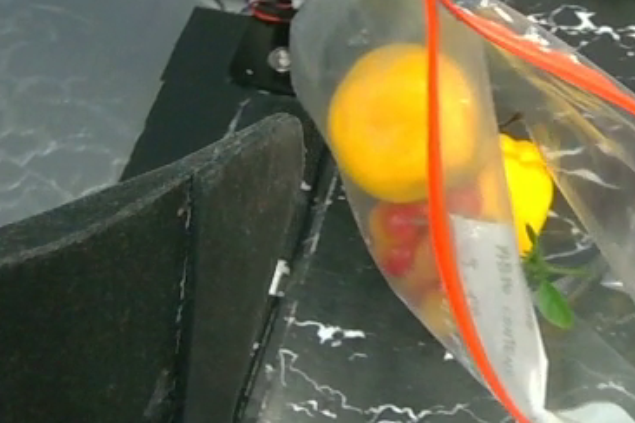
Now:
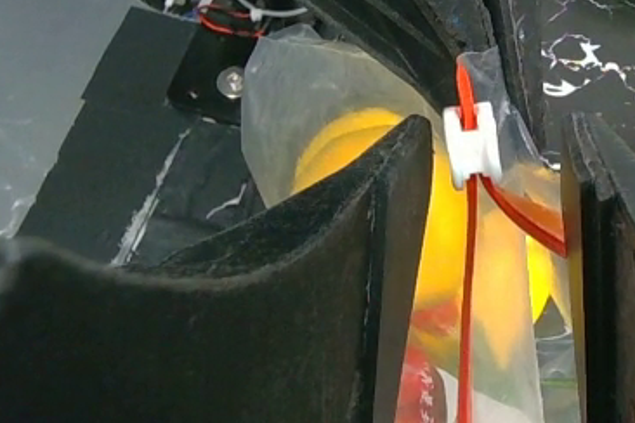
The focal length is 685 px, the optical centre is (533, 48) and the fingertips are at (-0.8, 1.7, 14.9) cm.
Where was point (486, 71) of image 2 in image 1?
out of view
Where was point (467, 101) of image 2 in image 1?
out of view
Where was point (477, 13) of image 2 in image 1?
out of view
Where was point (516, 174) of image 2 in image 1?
[469, 3]
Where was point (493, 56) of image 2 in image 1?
out of view
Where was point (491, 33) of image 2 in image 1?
out of view
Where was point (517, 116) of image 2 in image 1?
out of view
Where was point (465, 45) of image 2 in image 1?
out of view
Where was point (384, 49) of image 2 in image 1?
out of view
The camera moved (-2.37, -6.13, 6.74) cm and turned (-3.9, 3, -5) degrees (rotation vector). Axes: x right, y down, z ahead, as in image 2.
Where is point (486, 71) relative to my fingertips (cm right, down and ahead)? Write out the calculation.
In image 1: out of view, so can't triangulate
Depth ~ 14.0 cm
Right of the camera = (x - centre x) * depth / focal length = (486 - 533) * 14.0 / 685 = -1.0 cm
Down from the camera = (y - centre y) * depth / focal length = (71 - 48) * 14.0 / 685 = 0.5 cm
From the fingertips = (right, down, depth) - fingertips = (-1.0, 0.5, 14.0) - (-0.8, 1.7, 14.9) = (-0.2, -1.2, -0.9) cm
Between the fingers? maybe
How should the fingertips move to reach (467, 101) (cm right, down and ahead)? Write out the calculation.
In image 1: out of view, so can't triangulate
Depth ~ 13.0 cm
Right of the camera = (x - centre x) * depth / focal length = (467 - 533) * 13.0 / 685 = -1.3 cm
Down from the camera = (y - centre y) * depth / focal length = (101 - 48) * 13.0 / 685 = 1.0 cm
From the fingertips = (right, down, depth) - fingertips = (-1.3, 1.0, 13.0) - (-0.8, 1.7, 14.9) = (-0.5, -0.7, -1.9) cm
Between the fingers? no
